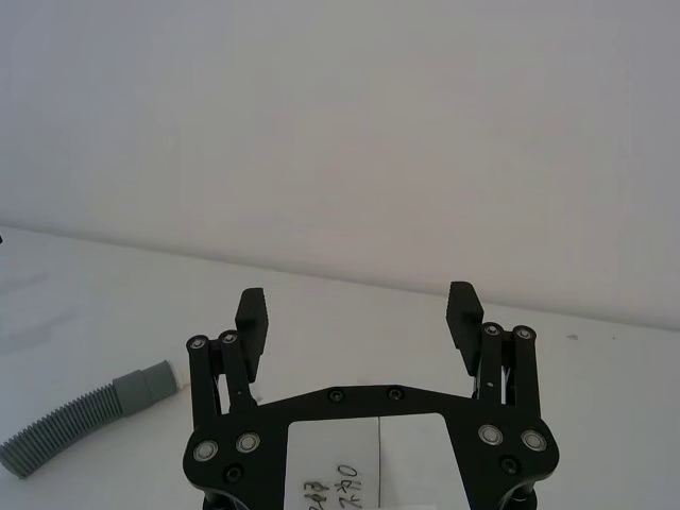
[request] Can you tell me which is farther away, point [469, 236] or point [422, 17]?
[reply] point [469, 236]
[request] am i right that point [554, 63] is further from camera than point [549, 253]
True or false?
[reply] false
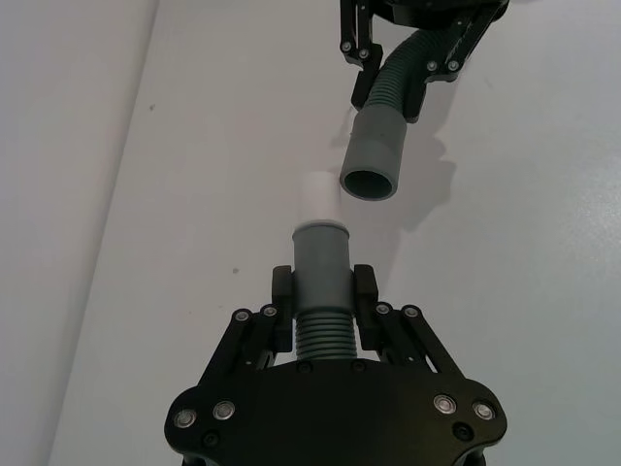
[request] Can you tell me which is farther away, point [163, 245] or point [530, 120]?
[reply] point [163, 245]
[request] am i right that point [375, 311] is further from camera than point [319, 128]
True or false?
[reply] false
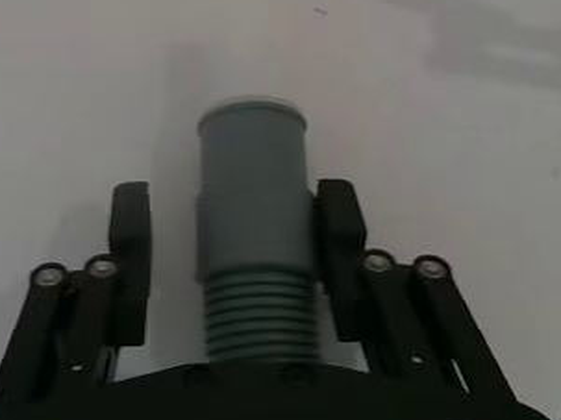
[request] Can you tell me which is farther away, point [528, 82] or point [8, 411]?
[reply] point [528, 82]
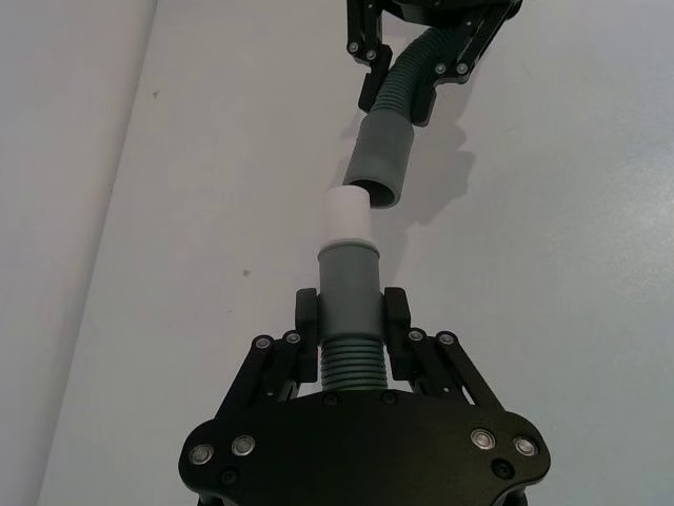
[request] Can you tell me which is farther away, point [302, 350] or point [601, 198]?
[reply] point [601, 198]
